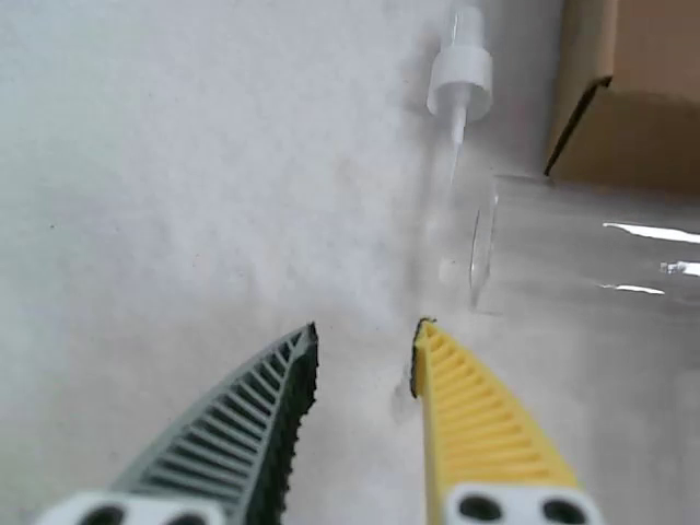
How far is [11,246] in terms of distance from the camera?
0.639 feet

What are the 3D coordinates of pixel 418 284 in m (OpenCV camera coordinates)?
(0.023, 0.007, 0.168)

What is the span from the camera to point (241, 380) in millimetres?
104

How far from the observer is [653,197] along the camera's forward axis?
6.53 inches

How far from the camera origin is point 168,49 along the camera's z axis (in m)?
0.21

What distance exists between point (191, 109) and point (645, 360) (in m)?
0.19

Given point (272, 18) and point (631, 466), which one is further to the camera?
point (272, 18)

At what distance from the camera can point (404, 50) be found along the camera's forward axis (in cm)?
19.7

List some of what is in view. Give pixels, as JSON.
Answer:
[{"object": "clear bottle", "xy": [569, 284]}]

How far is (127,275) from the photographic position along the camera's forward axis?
0.18 meters

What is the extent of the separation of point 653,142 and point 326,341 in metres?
0.12

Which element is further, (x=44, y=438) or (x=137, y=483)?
(x=44, y=438)

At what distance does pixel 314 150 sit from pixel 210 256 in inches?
2.20

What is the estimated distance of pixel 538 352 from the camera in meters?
0.16

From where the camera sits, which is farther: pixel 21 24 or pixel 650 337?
pixel 21 24

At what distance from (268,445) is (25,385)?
13.4 centimetres

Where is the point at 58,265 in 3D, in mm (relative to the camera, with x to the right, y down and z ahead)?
(-112, 0, 189)

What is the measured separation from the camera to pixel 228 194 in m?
0.19
